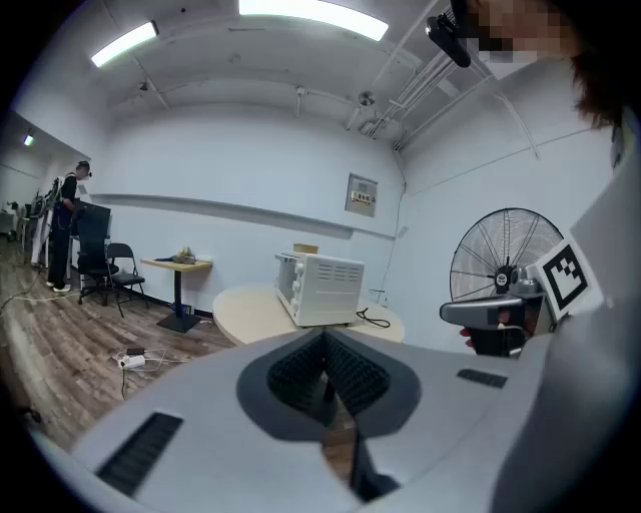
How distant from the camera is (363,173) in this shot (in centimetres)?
196.3

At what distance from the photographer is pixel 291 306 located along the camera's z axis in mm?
515

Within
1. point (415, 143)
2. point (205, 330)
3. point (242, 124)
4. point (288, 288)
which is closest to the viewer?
point (288, 288)

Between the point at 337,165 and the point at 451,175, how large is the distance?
1448mm

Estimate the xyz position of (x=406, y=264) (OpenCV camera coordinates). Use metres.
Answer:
(1.114, 0.105, 1.834)

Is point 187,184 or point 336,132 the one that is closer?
point 187,184

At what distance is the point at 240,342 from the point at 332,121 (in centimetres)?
277.5

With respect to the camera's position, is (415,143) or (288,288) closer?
(288,288)

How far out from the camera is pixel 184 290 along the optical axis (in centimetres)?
153.5

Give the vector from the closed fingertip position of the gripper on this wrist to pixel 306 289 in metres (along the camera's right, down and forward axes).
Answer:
(-0.057, 0.057, 0.387)

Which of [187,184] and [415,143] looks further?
[415,143]

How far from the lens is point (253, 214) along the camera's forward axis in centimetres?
175.6

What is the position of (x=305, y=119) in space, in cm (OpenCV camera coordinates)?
(-22.9, -200.6, 176.3)

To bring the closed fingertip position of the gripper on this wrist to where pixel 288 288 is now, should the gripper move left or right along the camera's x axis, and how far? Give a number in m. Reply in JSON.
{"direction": "left", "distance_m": 0.153}

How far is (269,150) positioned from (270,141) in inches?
5.99

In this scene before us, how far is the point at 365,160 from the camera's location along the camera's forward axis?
1.97m

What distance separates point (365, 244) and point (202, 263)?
80.83 inches

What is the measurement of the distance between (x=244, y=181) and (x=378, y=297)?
234.0 centimetres

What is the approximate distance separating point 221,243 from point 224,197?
0.56 m

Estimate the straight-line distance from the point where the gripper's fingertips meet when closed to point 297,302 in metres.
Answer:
0.42

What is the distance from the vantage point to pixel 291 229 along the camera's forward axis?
187.0 cm

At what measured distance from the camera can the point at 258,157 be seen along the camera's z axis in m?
1.64

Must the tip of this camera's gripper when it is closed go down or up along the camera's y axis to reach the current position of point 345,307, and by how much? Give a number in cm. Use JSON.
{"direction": "down", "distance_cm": 14.7}

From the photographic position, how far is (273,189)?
1.69m

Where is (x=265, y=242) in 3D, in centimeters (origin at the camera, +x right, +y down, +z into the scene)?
(-68.8, -16.3, 179.7)

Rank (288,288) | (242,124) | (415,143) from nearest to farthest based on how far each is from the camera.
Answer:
(288,288)
(242,124)
(415,143)

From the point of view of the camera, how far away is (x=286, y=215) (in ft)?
6.04
